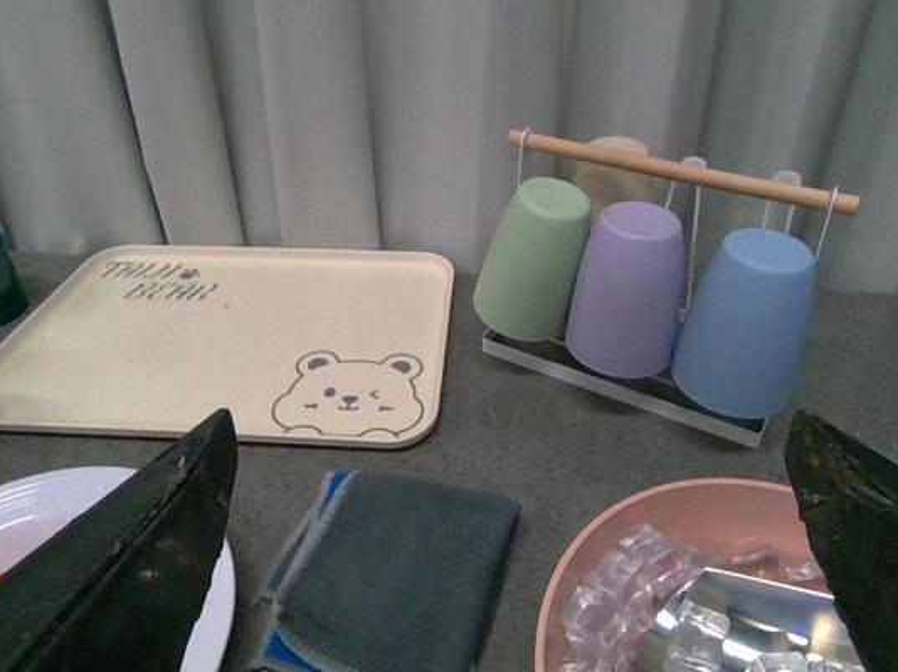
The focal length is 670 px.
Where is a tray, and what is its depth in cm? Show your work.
Location: (316, 343)
Edge pixels: (13, 332), (445, 352)
Size in the image = √((445 − 13)² + (352 − 332)²) = 432 px
Real size ≈ 39.0 cm
Depth = focal length × real size ÷ size in the image = 670 × 39.0 ÷ 432 = 60.5 cm
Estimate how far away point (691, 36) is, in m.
0.566
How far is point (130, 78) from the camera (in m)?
0.597
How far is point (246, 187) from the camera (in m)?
0.690
